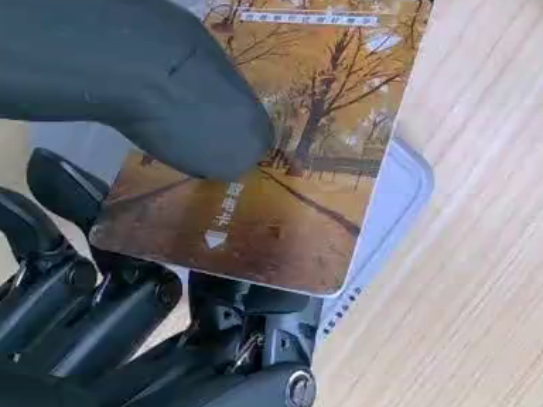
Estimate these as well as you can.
- how far the sensor @ (398, 197) from the spot at (465, 99)
A: 63 mm B: 94 mm C: 42 mm D: 141 mm
- A
- For this image, determine the depth of the sensor @ (398, 197).
A: 222 mm B: 124 mm
- A
- In the actual world, the spot at (463, 307) is how far from the spot at (499, 45)?
A: 110 mm B: 200 mm
- A
- How far back from the lens is the spot at (463, 239)?
A: 156 mm B: 93 mm C: 435 mm D: 260 mm
- D
- Can you estimate how far the spot at (489, 315) is from the spot at (525, 218)?
A: 18 mm B: 29 mm C: 12 mm D: 45 mm
- D
- how far away is the spot at (499, 45) from the camera in this shot
A: 1128 mm B: 421 mm C: 258 mm D: 690 mm
- C
- What distance is the spot at (465, 99) from the camera at?
A: 117 mm B: 257 mm
- B
- Is the spot at (463, 307) less than 600 mm out from the lens?
A: No B: Yes
- B
